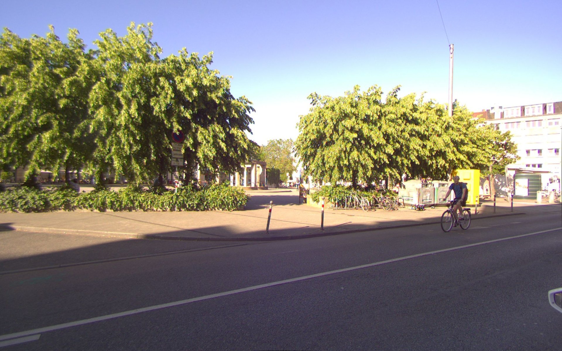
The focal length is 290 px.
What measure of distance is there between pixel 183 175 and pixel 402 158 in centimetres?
1264

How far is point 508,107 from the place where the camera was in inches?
2686

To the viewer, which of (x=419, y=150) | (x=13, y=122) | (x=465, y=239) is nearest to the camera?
(x=465, y=239)

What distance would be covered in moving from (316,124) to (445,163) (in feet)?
30.3

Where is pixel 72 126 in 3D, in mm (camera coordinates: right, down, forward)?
(-8794, -2055, 12012)

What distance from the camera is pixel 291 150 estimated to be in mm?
17839

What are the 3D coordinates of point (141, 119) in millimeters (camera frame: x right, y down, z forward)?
(-6189, -2444, 12628)

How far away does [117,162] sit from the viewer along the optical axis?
12.5 m

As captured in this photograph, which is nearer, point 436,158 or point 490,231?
point 490,231

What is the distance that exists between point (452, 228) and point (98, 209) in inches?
564

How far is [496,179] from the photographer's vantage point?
37.1 m

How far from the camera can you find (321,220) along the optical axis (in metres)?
9.68

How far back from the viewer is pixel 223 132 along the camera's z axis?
13.9 meters

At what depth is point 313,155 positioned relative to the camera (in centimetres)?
1637

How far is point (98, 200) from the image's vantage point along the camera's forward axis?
1243 cm

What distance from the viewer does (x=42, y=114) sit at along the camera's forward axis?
442 inches

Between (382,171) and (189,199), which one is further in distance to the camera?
(382,171)

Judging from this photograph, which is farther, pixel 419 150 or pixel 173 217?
pixel 419 150

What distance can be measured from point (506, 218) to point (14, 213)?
20.2 metres

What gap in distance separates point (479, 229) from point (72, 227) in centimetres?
1281

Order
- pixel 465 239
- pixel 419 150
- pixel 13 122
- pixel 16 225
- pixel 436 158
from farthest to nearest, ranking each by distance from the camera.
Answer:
pixel 436 158
pixel 419 150
pixel 13 122
pixel 16 225
pixel 465 239

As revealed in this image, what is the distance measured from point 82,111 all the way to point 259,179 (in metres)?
25.5

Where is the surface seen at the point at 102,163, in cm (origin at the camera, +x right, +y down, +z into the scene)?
(-789, -59, 1258)
